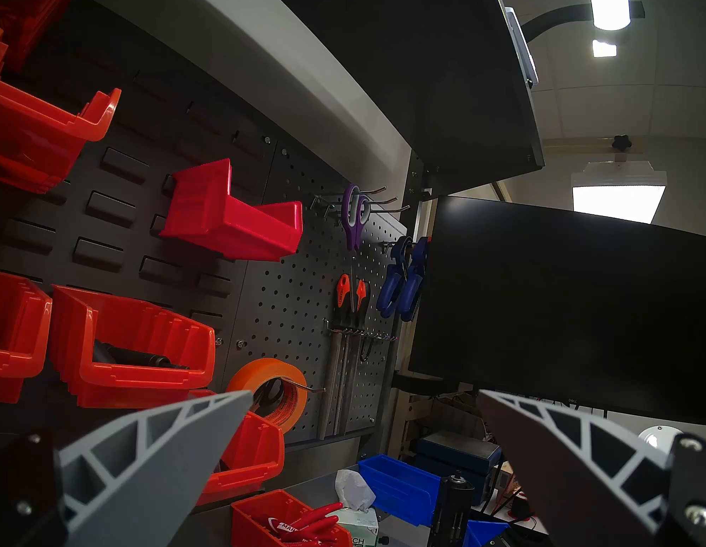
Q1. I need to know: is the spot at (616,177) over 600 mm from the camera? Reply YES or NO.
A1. YES

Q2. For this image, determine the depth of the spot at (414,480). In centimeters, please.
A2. about 71.0 cm

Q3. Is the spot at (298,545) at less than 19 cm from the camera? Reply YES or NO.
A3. NO

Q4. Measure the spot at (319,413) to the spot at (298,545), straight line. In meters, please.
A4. about 0.263 m

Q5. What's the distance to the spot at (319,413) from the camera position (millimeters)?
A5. about 635 mm

